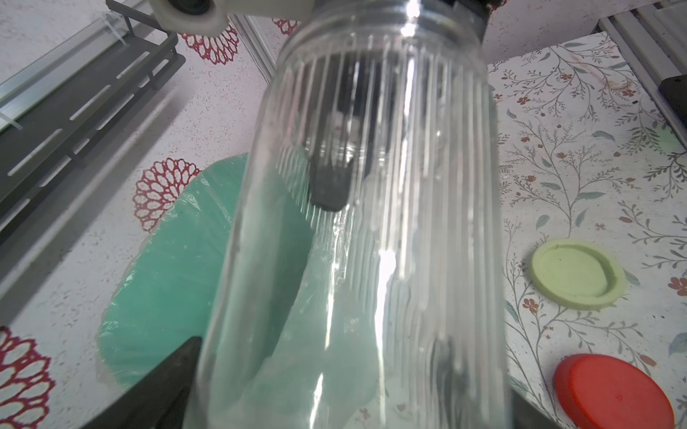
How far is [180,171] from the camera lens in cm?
50.5

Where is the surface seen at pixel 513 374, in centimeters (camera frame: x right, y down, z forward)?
(21.4, 17.4, 27.4)

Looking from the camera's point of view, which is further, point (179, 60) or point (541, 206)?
point (179, 60)

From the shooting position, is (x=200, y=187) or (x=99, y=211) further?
(x=99, y=211)

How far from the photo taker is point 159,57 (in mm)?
385

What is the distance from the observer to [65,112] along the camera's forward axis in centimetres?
31.7

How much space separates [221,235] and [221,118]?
41.5cm

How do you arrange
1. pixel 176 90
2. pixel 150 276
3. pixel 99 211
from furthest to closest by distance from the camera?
pixel 176 90, pixel 99 211, pixel 150 276

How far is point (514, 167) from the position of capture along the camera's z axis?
40.0 cm

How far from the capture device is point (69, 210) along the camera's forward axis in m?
0.35

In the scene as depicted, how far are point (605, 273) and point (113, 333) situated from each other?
51.1 centimetres

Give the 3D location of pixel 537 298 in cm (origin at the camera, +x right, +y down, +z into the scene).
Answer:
(26.5, 10.1, 30.0)

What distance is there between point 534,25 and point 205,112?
74.7cm

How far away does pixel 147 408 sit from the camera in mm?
62

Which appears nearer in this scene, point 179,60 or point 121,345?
point 121,345

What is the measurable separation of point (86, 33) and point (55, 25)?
0.110ft

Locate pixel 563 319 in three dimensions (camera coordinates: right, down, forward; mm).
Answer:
(277, 117, 280)

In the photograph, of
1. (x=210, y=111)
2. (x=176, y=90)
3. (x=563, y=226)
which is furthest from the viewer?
(x=210, y=111)

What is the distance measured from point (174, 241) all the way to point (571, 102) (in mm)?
642

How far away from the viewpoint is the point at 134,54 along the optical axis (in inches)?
15.46

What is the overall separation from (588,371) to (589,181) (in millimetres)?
247

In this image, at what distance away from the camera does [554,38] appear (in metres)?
0.52

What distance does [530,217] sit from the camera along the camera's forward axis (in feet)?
1.15
